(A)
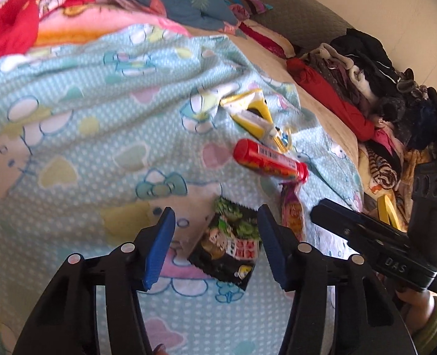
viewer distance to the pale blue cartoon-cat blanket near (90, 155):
12.4 cm
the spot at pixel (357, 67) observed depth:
66.9 cm
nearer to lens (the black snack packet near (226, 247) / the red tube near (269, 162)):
the black snack packet
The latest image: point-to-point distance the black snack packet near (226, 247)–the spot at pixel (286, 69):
89.8 cm
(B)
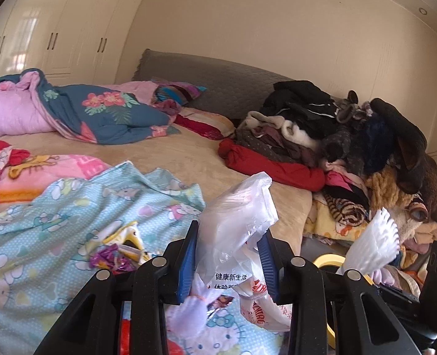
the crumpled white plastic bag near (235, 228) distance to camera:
10.1 cm
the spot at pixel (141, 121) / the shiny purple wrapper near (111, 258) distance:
75.3 cm
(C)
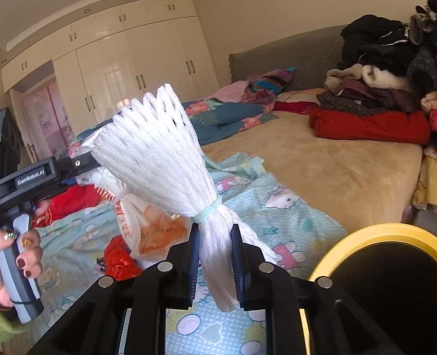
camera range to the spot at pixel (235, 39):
207.9 cm
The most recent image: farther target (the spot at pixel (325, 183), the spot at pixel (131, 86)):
the spot at pixel (131, 86)
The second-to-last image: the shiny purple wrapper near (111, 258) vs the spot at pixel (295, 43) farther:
the spot at pixel (295, 43)
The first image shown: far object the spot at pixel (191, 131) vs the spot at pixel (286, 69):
the spot at pixel (286, 69)
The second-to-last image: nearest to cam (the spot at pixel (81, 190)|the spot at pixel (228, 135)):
the spot at pixel (81, 190)
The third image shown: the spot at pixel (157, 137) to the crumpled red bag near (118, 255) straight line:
27.3 cm
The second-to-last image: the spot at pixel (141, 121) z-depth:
85.1 cm
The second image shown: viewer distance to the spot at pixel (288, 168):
84.9 cm
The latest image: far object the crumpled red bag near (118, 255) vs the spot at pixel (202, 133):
the spot at pixel (202, 133)
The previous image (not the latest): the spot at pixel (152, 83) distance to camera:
132.1 cm
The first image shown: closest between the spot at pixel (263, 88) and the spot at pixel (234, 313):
the spot at pixel (234, 313)
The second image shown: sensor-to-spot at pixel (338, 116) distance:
85.1 cm
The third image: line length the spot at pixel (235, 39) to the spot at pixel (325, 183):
246.9 cm
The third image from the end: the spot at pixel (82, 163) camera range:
11.7 cm
